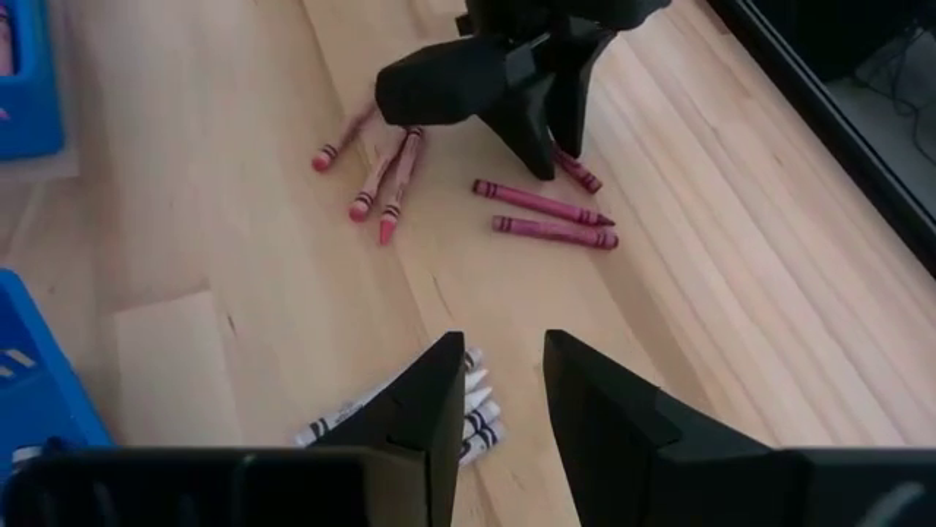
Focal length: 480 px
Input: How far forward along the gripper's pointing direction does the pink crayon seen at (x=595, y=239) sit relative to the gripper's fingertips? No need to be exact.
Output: Around 18 centimetres.
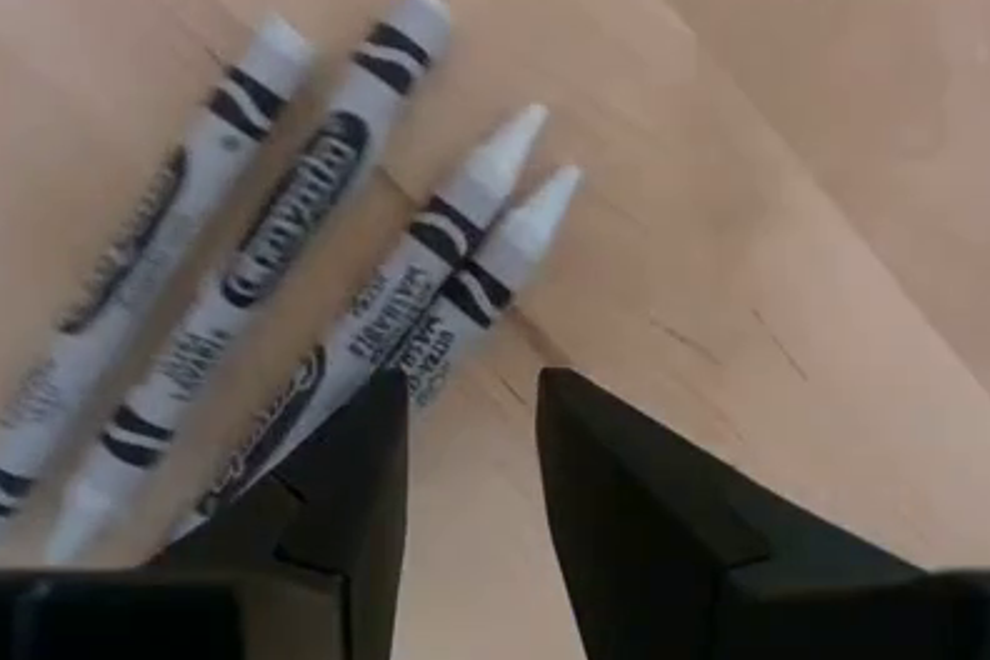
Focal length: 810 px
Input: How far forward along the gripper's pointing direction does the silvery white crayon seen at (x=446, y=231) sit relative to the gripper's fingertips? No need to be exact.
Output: Around 1 centimetre.
